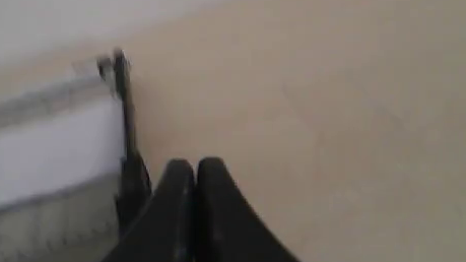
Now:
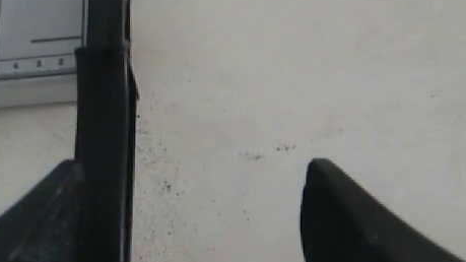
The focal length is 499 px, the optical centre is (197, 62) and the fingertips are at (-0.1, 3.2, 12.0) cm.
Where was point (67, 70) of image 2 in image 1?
[112, 226]
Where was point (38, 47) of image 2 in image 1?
[91, 221]
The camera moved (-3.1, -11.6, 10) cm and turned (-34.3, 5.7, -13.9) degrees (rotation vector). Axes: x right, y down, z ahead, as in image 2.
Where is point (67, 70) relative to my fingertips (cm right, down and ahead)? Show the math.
Match in image 1: (112, 226)
Lens distortion: small
With the camera's turn undone = (112, 226) rotated by (34.3, -5.7, 13.9) degrees = (58, -112)
Disparity in y = -112 - 70 = -182 px
Pixels from centre = -112 - 62 = -174 px
Depth = (focal length * move down - pixels from centre * move ahead) / disparity = (499 * (-11.6) - (-174) * 10) / (-182) = (-5788.4 - (-1740)) / (-182) = -4048.4 / (-182) = 22.2 cm
Right of the camera = (x - centre x) * depth / focal length = (67 - 197) * 22.2 / 499 = -5.8 cm
Down from the camera = (y - centre y) * depth / focal length = (70 - 62) * 22.2 / 499 = 0.4 cm
From the fingertips = (right, down, depth) - fingertips = (-5.8, 0.4, 22.2) - (-0.1, 3.2, 12.0) = (-5.7, -2.8, 10.2) cm
Between the fingers? no
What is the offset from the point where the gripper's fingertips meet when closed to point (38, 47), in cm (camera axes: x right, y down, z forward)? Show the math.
Match in image 1: (91, 221)
Lens distortion: small
With the camera's turn undone = (91, 221) rotated by (34.3, -5.7, 13.9) degrees = (37, -123)
Disparity in y = -123 - 47 = -170 px
Pixels from centre = -123 - 62 = -185 px
Depth = (focal length * move down - pixels from centre * move ahead) / disparity = (499 * (-11.6) - (-185) * 10) / (-170) = (-5788.4 - (-1850)) / (-170) = -3938.4 / (-170) = 23.2 cm
Right of the camera = (x - centre x) * depth / focal length = (38 - 197) * 23.2 / 499 = -7.4 cm
Down from the camera = (y - centre y) * depth / focal length = (47 - 62) * 23.2 / 499 = -0.7 cm
From the fingertips = (right, down, depth) - fingertips = (-7.4, -0.7, 23.2) - (-0.1, 3.2, 12.0) = (-7.3, -3.9, 11.2) cm
Between the fingers? no
